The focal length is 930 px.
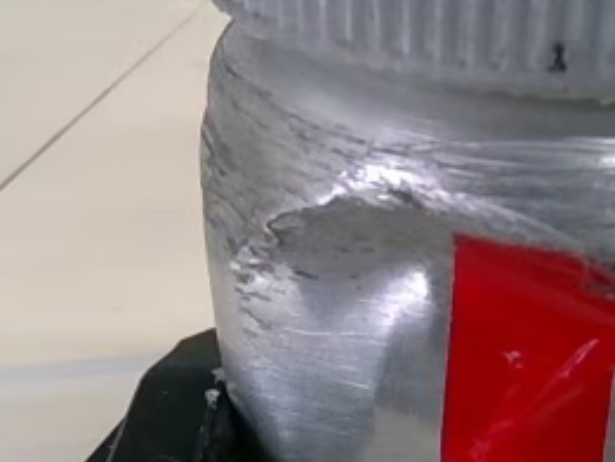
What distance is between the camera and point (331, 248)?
0.061m

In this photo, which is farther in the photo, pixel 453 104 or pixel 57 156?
pixel 57 156

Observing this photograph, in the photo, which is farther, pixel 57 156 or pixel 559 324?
pixel 57 156

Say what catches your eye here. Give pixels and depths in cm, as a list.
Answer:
- jar (533, 411): 5.8 cm

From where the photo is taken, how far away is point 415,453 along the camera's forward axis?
62 mm

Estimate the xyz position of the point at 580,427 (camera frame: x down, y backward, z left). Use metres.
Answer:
(0.013, -0.058, -0.018)

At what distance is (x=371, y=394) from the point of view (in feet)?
0.205

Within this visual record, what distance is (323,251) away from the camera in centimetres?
6.2

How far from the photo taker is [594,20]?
0.169 feet

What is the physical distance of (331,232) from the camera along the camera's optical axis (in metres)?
0.061

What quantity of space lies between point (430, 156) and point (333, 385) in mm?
18

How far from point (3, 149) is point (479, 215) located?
391 mm

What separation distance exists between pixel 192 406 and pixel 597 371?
0.108ft

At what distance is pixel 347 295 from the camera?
2.42 inches

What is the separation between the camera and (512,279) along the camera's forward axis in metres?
0.057

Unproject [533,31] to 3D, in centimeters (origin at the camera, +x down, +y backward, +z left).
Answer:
(-1.1, -5.2, -1.3)
